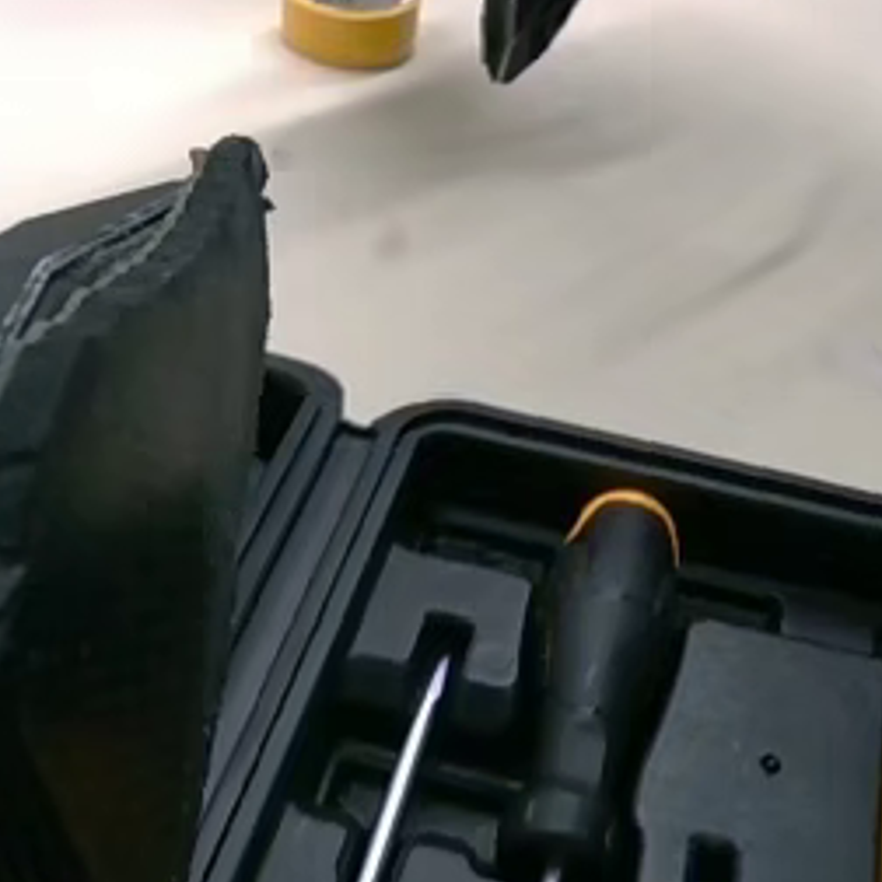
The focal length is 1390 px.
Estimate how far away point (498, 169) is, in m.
0.439
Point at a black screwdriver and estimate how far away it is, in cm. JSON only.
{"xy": [607, 628], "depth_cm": 24.5}
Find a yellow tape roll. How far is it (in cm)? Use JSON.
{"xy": [358, 33], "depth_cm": 46.1}
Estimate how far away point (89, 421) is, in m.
0.064
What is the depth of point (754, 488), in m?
0.282
